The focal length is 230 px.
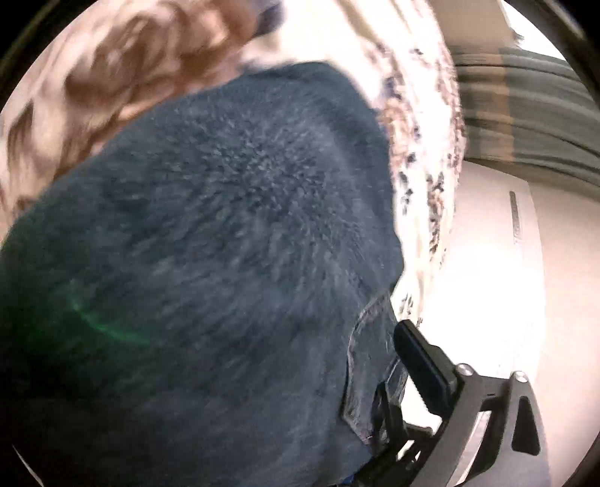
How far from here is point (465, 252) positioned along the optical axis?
67.2 cm

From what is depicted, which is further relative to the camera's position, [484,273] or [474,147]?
[474,147]

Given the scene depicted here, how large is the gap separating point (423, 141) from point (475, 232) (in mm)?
628

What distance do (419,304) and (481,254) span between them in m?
0.441

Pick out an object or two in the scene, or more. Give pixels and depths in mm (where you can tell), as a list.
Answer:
- pants (195, 262)
- white speckled cloth (424, 150): 322 mm
- brown-and-cream patterned blanket (94, 75)

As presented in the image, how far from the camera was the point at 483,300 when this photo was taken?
1.788 ft

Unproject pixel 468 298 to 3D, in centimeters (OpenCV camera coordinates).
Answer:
(52.9, 13.7, 57.1)

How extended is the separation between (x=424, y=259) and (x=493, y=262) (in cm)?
48.5

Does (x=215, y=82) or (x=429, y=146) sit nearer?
(x=215, y=82)

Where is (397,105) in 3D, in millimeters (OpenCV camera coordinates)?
(123, -188, 227)

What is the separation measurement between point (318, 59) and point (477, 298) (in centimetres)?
75.4

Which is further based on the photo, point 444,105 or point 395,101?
point 444,105

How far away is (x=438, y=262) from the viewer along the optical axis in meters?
0.569

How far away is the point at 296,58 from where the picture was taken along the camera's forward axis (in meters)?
0.110

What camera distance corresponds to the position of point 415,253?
0.353m

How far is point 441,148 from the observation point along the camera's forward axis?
16.91 inches

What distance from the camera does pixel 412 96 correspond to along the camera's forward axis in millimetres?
264

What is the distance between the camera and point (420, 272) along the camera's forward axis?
40.4 centimetres
